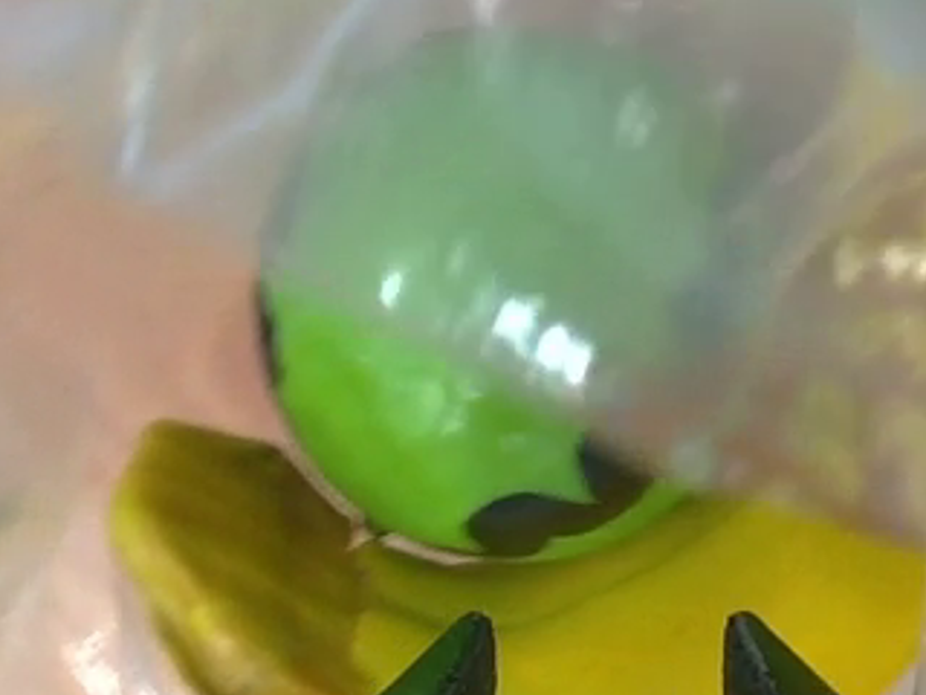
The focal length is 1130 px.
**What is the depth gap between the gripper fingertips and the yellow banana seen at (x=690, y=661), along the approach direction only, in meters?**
0.013 meters along the approach axis.

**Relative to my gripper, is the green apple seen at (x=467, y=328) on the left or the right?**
left

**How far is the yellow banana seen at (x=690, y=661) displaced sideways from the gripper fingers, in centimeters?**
About 1.2 centimeters right, I think.

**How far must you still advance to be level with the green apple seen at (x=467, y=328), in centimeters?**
It's 4.7 centimeters.

